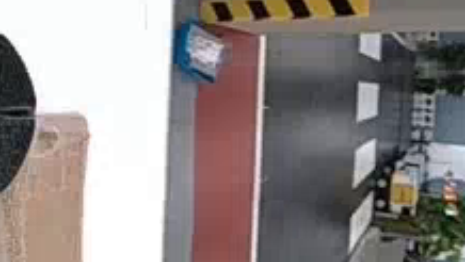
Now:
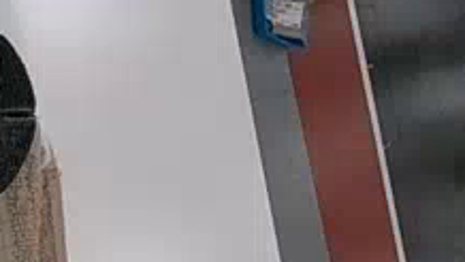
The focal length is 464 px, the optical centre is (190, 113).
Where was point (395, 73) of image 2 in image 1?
[286, 117]
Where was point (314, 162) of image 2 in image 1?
[198, 187]
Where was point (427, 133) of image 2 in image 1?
[299, 173]
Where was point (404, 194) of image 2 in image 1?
[267, 225]
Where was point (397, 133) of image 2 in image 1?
[275, 170]
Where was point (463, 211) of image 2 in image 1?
[313, 246]
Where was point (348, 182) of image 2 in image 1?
[223, 208]
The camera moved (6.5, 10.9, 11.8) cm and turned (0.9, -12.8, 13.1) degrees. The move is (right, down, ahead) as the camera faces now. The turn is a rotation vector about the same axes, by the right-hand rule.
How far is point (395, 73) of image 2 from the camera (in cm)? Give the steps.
In image 1: (286, 117)
Lens distortion: small
Corrected for the turn = (286, 117) rotated by (-0.9, 12.8, -13.1) degrees = (399, 89)
Disparity in y = 89 - 73 = 16 px
Pixels from centre = 89 - 113 = -24 px
Depth = (focal length · move down - pixels from centre · move ahead) / disparity = (464 · 10.9 - (-24) · 11.8) / 16 = (5057.6 - (-283.2)) / 16 = 5340.8 / 16 = 333.8 cm
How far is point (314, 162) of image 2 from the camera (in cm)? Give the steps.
In image 1: (198, 187)
Lens distortion: small
Corrected for the turn = (198, 187) rotated by (-0.9, 12.8, -13.1) degrees = (321, 181)
Disparity in y = 181 - 162 = 19 px
Pixels from centre = 181 - 113 = 68 px
Depth = (focal length · move down - pixels from centre · move ahead) / disparity = (464 · 10.9 - 68 · 11.8) / 19 = (5057.6 - 802.4) / 19 = 4255.2 / 19 = 224.0 cm
